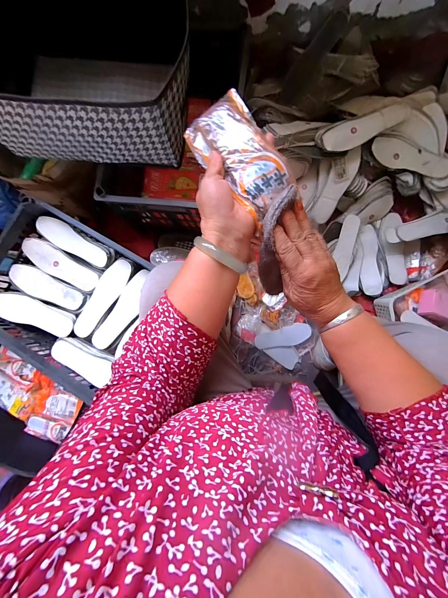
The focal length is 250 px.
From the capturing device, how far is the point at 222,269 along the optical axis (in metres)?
0.29

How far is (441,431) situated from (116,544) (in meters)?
0.32

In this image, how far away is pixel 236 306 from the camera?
805mm

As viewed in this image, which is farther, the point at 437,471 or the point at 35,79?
the point at 35,79

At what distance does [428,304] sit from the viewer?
643 millimetres

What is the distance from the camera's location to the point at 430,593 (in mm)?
145

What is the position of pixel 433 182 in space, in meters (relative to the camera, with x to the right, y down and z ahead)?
(0.594, -0.330, 0.697)

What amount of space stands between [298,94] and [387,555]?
971mm

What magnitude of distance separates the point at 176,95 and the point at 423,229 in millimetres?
711

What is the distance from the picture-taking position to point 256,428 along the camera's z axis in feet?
0.81

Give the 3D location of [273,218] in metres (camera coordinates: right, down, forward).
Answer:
(0.057, -0.095, 0.288)

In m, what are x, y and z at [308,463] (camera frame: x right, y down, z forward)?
(0.078, 0.151, 0.225)

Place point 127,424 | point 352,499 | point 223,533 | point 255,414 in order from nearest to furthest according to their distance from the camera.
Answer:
point 223,533 → point 352,499 → point 127,424 → point 255,414

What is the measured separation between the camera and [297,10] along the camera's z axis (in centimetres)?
64.2

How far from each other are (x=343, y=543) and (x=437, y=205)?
0.90 metres

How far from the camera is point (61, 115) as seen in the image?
0.45m

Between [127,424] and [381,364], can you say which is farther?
[381,364]

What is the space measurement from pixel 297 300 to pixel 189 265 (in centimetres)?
14.0

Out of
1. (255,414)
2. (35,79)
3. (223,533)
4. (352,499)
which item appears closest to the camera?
(223,533)

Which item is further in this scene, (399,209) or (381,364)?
(399,209)

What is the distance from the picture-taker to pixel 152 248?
84.8 centimetres

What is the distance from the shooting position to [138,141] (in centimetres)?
51.3

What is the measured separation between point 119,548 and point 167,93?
1.958 ft
